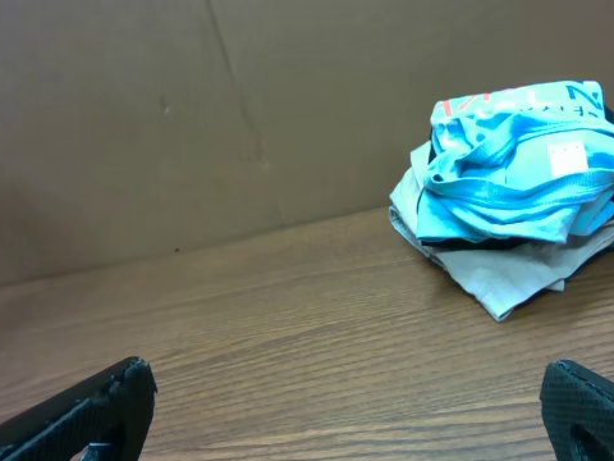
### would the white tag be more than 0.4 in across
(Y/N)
Y

